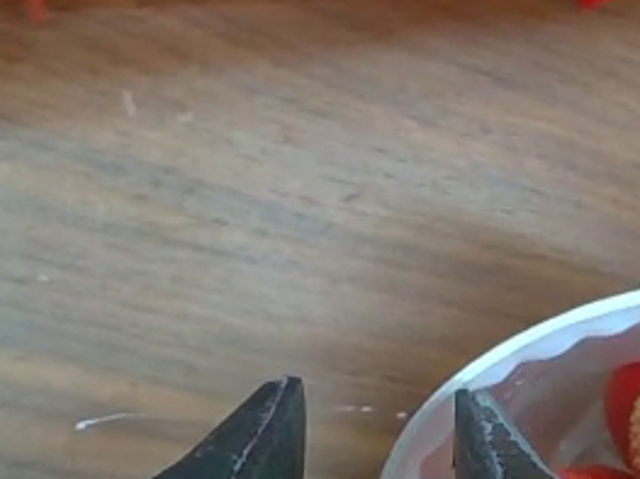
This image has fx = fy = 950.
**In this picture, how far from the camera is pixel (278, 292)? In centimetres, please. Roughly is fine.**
Approx. 25 cm

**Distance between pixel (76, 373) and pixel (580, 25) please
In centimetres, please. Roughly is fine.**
Approx. 17 cm

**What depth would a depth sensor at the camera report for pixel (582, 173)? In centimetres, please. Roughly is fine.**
Approx. 27 cm

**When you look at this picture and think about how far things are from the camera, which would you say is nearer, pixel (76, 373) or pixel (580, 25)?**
Pixel (76, 373)

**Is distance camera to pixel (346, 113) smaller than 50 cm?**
Yep

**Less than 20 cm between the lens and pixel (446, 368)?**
Nope

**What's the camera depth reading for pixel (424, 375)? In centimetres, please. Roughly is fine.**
Approx. 25 cm

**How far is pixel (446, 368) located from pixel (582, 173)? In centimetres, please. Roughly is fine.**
Approx. 7 cm

